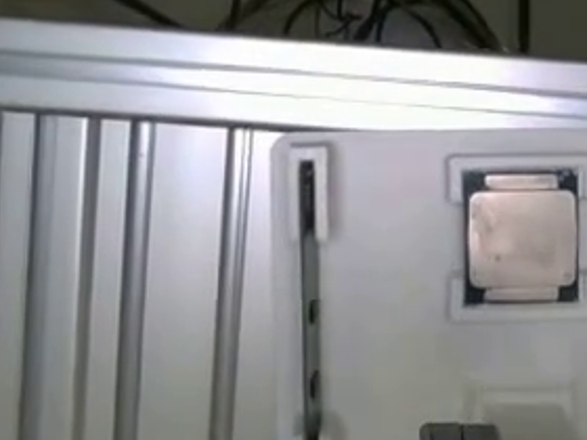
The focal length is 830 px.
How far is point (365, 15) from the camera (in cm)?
106.4
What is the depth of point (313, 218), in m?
0.313
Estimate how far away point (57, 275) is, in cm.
33.8
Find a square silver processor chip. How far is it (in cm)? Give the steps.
Location: (520, 210)
Endpoints: (520, 173), (523, 301)
Span in pixels = √((523 − 520)² + (301 − 173)²) = 128 px
Actual span ≈ 5.0 cm
Distance from the camera = focal length × actual span ÷ span in pixels = 830 × 5.0 ÷ 128 = 32.4 cm
